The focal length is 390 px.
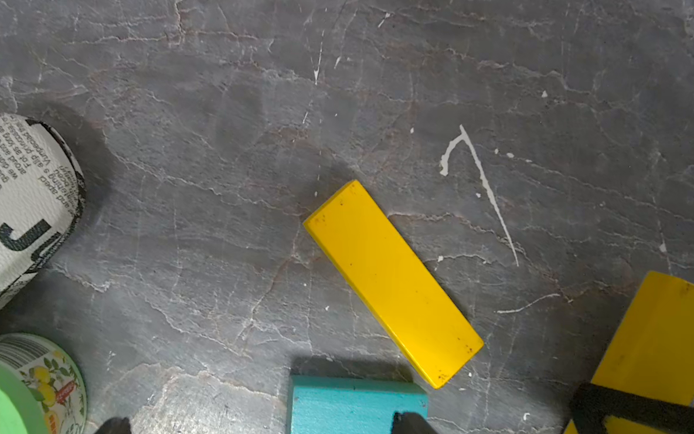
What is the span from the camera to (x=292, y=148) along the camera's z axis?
19.1 cm

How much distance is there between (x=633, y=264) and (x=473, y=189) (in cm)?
8.9

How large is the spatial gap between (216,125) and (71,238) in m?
0.085

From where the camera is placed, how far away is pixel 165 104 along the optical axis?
0.575ft

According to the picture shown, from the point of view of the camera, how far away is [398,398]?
0.183 metres

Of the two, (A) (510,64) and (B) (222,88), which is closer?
(B) (222,88)

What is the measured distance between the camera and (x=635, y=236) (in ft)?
0.772

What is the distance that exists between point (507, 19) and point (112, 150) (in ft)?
0.682

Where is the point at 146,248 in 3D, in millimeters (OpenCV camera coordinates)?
(-94, 14, 169)

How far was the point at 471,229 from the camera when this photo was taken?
0.698 ft

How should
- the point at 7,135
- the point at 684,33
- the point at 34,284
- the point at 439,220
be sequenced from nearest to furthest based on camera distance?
1. the point at 7,135
2. the point at 34,284
3. the point at 439,220
4. the point at 684,33

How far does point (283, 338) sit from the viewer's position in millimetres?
185

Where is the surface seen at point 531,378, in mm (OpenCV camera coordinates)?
(87, 74, 216)

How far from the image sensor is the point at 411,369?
201 millimetres

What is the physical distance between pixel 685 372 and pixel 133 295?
0.238 m

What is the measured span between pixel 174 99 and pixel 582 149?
206 mm

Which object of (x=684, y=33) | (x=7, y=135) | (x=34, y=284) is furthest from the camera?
(x=684, y=33)

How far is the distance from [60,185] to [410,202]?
0.158 metres

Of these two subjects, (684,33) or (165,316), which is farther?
(684,33)

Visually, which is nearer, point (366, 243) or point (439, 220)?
point (366, 243)

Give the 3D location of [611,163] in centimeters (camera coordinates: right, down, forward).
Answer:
(13.0, -2.5, 23.5)

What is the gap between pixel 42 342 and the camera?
147 mm

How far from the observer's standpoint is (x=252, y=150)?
0.185 m
